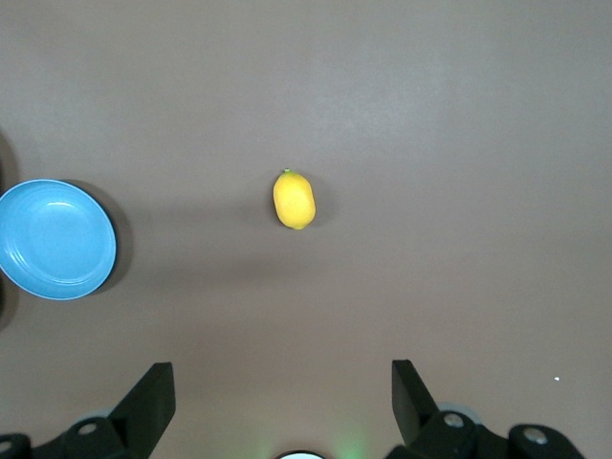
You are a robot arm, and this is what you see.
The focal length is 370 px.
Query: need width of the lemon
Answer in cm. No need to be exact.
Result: 6
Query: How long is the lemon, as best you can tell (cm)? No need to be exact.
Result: 9
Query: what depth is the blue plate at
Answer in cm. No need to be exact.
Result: 60
